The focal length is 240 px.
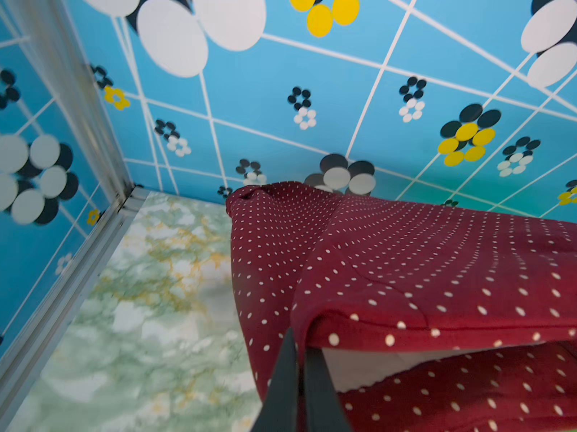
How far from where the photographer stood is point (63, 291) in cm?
41.6

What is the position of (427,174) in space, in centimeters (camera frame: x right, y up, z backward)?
(28.2, 8.0, -48.2)

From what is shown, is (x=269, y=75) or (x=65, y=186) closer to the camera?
(x=269, y=75)

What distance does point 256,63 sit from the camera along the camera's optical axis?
35.0cm

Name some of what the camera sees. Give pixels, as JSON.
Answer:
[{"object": "skirt", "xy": [424, 270]}]

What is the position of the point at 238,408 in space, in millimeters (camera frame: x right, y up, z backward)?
(-71, -259, -364)

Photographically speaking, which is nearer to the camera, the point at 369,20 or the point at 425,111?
the point at 369,20

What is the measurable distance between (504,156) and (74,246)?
0.809 metres

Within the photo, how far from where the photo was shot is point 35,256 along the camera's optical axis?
0.383 meters

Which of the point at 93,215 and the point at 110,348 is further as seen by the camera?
the point at 93,215

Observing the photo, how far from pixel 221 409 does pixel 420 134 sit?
0.515 m

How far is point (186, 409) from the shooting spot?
352mm

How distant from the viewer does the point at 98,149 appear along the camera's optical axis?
1.457 ft

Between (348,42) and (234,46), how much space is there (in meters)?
0.159

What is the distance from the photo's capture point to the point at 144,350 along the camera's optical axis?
376 mm

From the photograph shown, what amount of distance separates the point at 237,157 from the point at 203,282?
0.231m

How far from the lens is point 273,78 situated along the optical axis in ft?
1.193

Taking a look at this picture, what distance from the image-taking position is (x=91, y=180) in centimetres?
45.8
